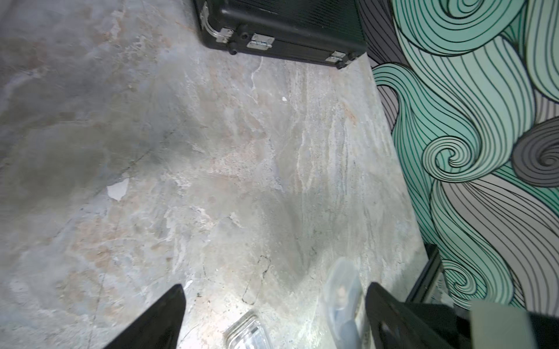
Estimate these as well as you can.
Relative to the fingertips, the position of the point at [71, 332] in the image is lower.
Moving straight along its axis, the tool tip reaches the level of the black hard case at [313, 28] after 28.1 cm.
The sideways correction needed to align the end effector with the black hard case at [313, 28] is 5.5 cm to the right.
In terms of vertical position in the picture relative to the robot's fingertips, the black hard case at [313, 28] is further up.
